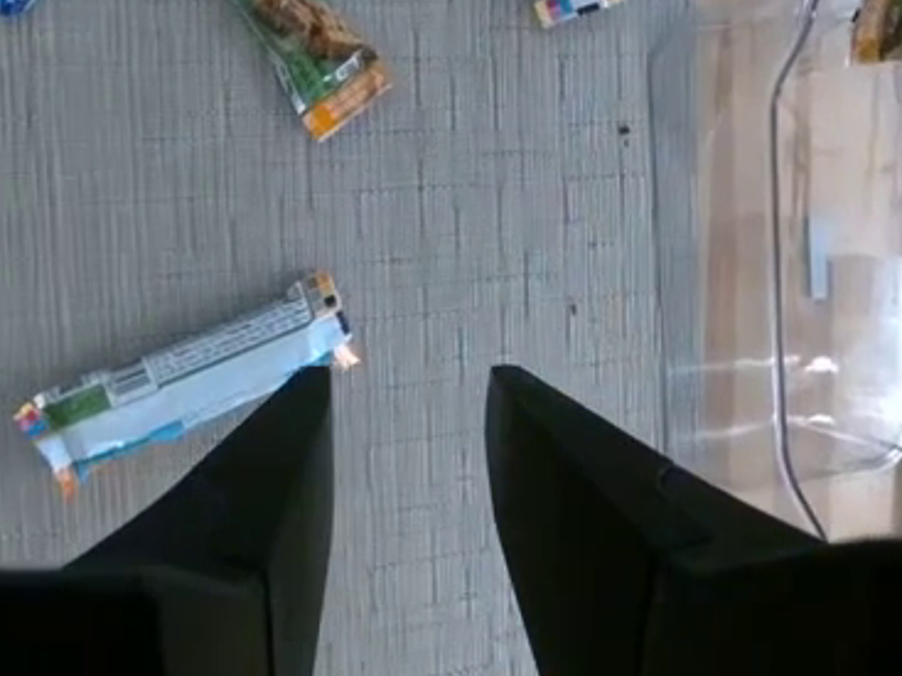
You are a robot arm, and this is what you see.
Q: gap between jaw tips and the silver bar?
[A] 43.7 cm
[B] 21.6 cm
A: B
